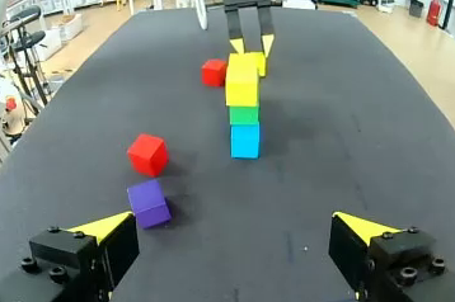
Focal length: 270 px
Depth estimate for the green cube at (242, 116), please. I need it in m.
Roughly 0.279 meters.
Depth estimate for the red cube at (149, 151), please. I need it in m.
Roughly 0.260 meters.
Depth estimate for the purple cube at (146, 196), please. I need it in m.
Roughly 0.217 meters.
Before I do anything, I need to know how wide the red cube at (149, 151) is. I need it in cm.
Roughly 4.1 centimeters.
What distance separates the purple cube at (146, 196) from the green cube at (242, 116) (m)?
Roughly 0.125 meters.
